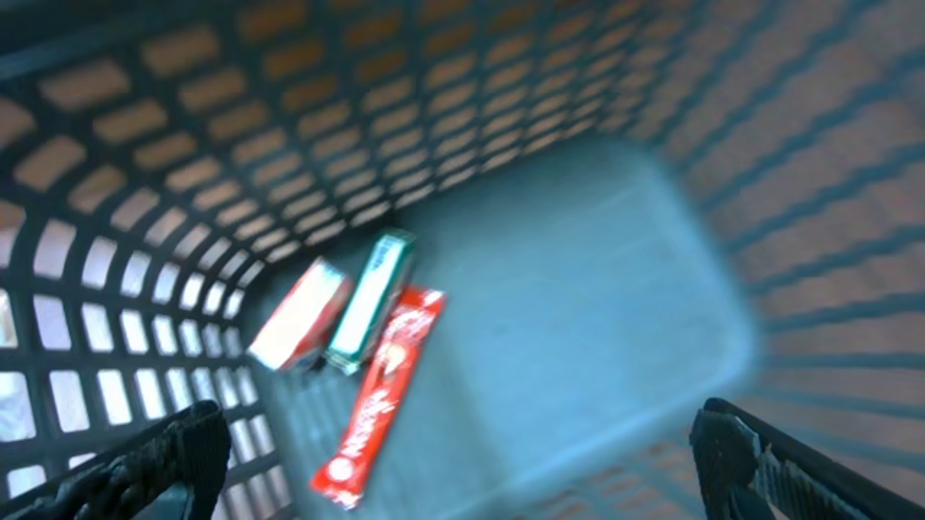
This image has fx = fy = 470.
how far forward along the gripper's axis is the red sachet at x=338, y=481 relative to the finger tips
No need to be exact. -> roughly 15 centimetres
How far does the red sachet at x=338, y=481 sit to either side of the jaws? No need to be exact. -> left 8 centimetres
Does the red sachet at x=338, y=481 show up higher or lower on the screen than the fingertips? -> lower
